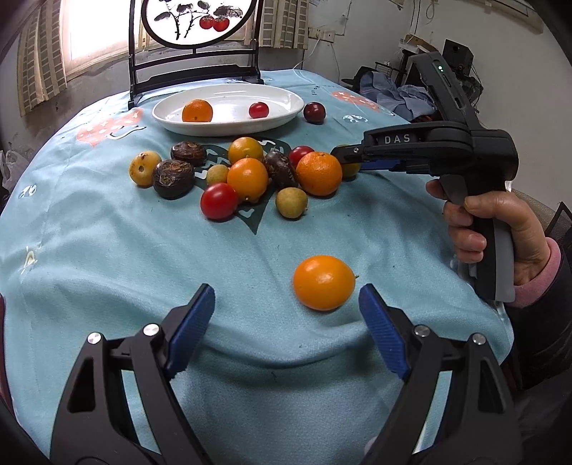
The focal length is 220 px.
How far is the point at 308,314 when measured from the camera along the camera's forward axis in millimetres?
132

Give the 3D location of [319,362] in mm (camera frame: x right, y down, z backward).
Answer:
(19, 79, -109)

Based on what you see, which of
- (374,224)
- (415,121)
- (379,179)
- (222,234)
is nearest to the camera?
(222,234)

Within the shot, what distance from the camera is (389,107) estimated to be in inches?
36.68

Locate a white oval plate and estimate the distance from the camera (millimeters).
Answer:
[279, 118], 262 millimeters

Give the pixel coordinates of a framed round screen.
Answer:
(195, 39)

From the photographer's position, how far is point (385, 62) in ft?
3.684

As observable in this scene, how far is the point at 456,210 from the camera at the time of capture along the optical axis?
13.8 cm

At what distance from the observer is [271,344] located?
4.44 inches

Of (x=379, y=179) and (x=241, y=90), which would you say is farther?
(x=241, y=90)

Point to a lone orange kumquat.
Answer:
(323, 282)

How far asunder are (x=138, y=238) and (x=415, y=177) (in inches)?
13.08

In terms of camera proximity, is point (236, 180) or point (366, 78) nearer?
point (236, 180)

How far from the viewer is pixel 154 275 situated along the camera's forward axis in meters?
0.134

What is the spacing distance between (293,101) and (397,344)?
1.288 feet

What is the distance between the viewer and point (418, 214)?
211 millimetres

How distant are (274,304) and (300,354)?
0.037 m

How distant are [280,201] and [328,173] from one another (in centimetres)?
5.5

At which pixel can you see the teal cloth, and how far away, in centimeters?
(107, 250), 13.8 centimeters

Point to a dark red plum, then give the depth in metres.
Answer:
(314, 112), 0.335 metres

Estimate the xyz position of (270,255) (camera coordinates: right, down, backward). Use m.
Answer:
(-0.011, 0.021, -0.160)

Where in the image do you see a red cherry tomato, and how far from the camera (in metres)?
(258, 109), 0.297 metres

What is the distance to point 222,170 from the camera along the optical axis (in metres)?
0.193
